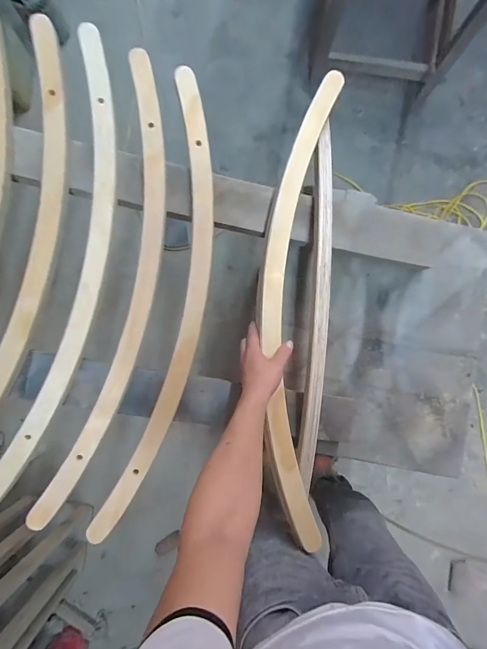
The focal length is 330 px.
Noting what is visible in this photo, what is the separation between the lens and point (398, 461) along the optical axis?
0.729 m

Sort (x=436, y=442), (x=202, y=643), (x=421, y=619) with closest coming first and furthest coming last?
(x=202, y=643) → (x=421, y=619) → (x=436, y=442)

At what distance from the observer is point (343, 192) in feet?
2.502

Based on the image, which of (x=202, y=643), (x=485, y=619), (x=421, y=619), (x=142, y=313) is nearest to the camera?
(x=202, y=643)

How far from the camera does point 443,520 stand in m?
1.275

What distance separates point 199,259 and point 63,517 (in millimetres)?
1118

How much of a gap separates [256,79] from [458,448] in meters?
1.477

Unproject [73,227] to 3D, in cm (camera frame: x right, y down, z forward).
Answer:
(-32.9, -18.6, 63.9)

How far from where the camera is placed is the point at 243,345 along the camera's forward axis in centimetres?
62.7

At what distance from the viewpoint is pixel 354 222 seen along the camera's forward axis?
0.693 metres

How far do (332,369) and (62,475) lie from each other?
571 mm

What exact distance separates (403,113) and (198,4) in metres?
0.903

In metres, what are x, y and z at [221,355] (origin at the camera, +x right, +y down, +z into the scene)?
(-0.088, 0.126, 1.320)

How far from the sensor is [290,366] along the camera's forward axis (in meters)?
0.725

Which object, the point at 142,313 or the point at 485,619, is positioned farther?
the point at 485,619

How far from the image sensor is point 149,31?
4.226ft

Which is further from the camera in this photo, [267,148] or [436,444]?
[267,148]

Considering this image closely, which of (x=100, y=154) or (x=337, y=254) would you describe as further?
(x=337, y=254)

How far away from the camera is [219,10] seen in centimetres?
134.6

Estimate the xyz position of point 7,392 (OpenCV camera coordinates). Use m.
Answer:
(-0.429, 0.125, 0.585)

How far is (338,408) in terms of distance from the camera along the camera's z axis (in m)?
0.707

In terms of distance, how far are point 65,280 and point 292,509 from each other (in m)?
0.611

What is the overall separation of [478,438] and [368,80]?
4.662 feet
